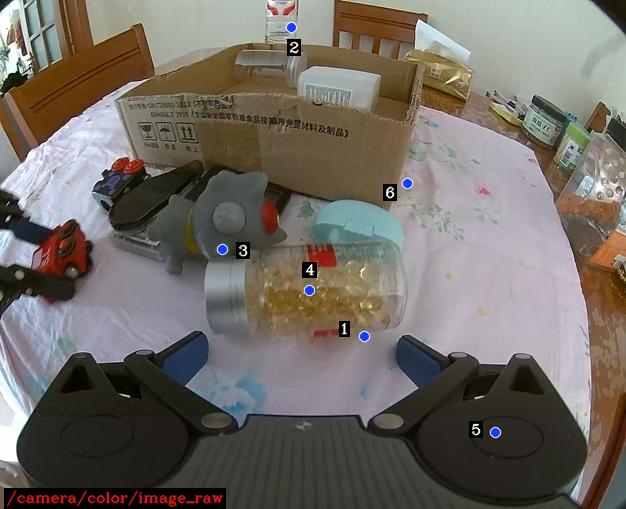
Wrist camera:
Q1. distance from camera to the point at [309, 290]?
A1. Approx. 0.126 m

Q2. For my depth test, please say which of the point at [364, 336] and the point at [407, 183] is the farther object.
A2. The point at [407, 183]

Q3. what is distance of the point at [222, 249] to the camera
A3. Approx. 0.147 m

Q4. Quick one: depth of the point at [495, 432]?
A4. Approx. 0.045 m

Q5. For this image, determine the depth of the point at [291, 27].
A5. Approx. 0.419 m

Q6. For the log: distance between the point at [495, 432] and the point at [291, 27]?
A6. Approx. 0.627 m

